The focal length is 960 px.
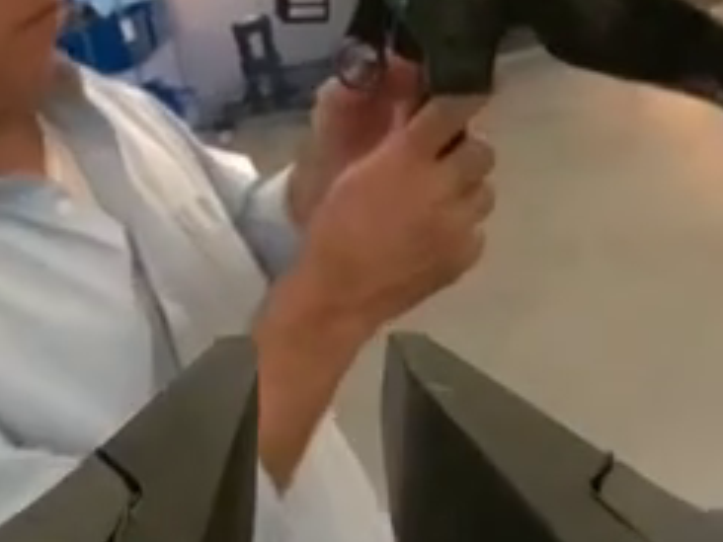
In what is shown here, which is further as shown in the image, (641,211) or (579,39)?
(641,211)

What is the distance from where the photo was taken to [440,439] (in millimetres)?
84

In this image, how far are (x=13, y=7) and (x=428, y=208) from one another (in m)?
0.230

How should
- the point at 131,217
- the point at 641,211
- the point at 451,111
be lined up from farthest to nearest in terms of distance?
the point at 641,211
the point at 131,217
the point at 451,111

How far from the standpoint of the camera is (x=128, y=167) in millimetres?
537

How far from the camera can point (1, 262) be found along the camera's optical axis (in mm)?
467

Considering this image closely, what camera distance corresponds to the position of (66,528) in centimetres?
6.2

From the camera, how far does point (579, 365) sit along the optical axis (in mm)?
2803

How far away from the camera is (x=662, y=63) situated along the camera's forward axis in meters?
0.527

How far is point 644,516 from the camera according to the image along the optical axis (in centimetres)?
6.7

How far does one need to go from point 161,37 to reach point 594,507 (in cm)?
475.4

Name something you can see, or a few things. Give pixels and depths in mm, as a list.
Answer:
- person (7, 312): 458 mm

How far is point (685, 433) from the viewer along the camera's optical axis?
2.442 m

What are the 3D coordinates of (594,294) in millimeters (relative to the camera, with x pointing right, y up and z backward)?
(713, -68, -3165)

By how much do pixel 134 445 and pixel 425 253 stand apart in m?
0.409

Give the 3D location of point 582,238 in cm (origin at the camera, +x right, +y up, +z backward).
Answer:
(76.6, 12.3, -356.2)

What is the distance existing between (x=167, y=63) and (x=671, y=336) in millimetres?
2811

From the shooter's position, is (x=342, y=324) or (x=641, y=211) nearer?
(x=342, y=324)
